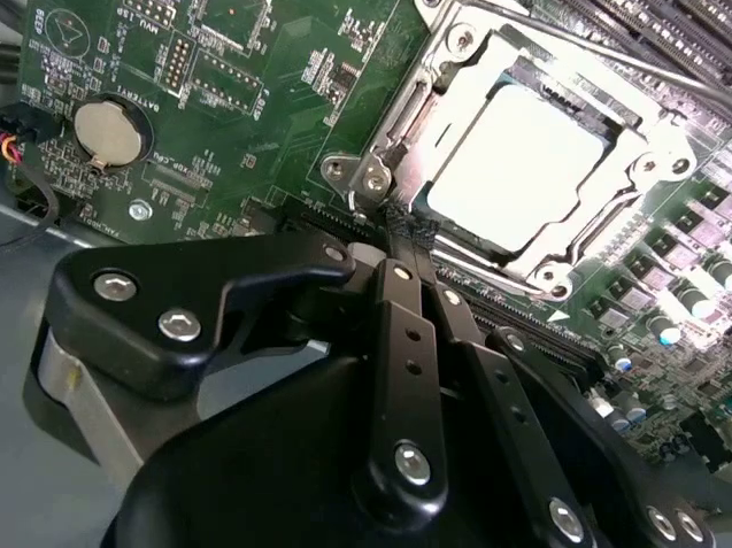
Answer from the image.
**Report the depth value at the point at [413, 402]. (Unit: inches) Leave out the unit.**
3

**Calculate the distance from the point at [63, 372] to the point at [592, 54]. (Unit: inches) Leave out the unit.**
6

**depth check: the point at [669, 300] vs the point at [311, 470], which is farther**
point at [669, 300]

**Which has the larger depth value, the point at [160, 22] or the point at [120, 391]?**
point at [160, 22]

**Depth to the point at [592, 54], please. (Unit: inches) Leave out the unit.**
5

**How much distance separates the camera from the point at [63, 372] in inches? Leave out the unit.**
3

**What is the Euclidean distance between the point at [160, 22] and the point at [669, 300] in inches? Leave out the unit.**
8

